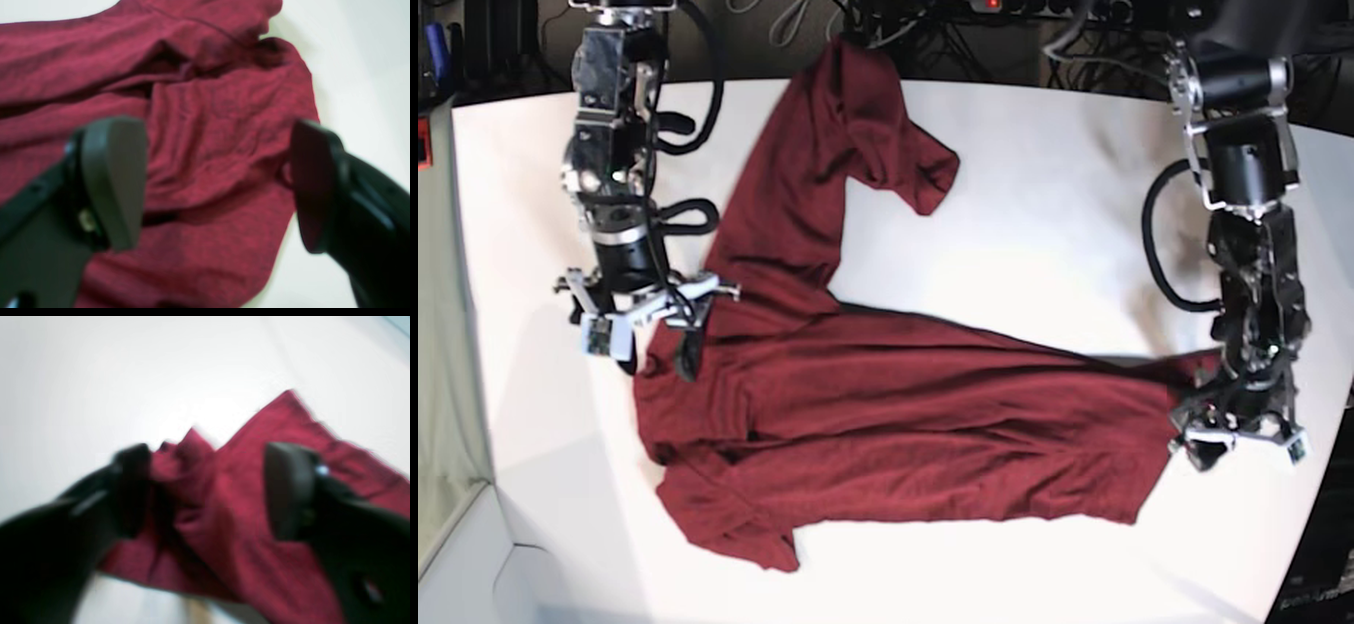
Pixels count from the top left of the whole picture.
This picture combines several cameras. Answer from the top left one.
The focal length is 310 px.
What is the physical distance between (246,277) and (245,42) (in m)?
0.171

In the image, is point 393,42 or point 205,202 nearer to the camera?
point 205,202

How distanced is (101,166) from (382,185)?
0.069m

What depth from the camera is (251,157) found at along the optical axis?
20.0 centimetres

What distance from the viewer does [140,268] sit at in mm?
175

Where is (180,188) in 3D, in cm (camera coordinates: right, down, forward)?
(-1.5, 2.2, 20.0)

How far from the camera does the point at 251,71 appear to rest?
234 millimetres

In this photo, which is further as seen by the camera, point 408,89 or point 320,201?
point 408,89

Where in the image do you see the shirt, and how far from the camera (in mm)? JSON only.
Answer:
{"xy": [22, 103], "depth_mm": 257}

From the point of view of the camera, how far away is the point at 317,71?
253 mm

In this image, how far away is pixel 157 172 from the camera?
0.206 m

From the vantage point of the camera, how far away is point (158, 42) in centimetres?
24.3

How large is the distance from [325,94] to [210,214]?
0.426 feet

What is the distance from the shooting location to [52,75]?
262 millimetres

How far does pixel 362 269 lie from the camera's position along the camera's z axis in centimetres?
7.4

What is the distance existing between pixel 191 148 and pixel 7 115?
15.6cm

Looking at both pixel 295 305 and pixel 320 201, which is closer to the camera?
pixel 320 201

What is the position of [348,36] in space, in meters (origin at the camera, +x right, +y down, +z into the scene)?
(0.126, -0.103, 0.275)
